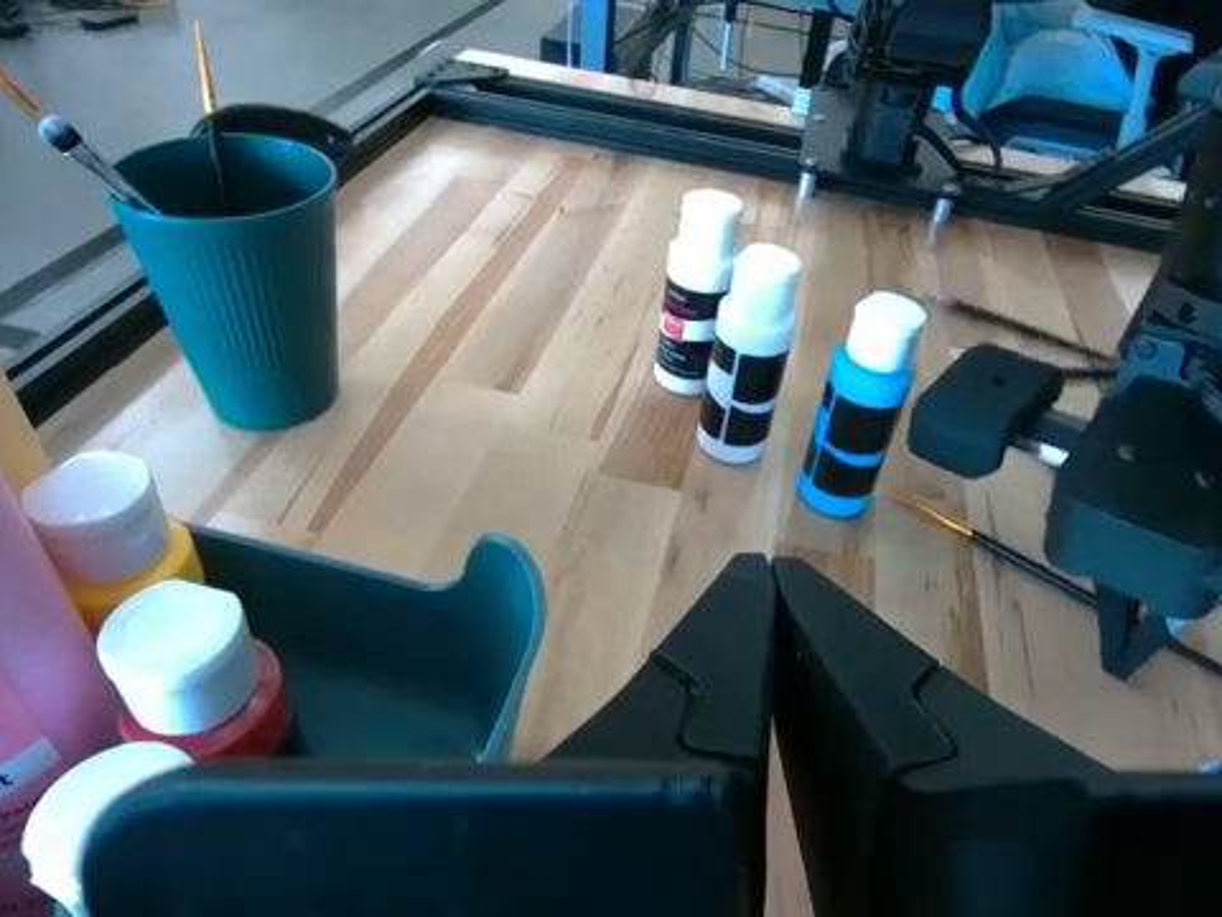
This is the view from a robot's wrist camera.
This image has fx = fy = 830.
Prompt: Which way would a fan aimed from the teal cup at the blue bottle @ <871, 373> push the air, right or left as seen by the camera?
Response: right

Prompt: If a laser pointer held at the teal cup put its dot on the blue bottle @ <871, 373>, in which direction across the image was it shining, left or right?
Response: right

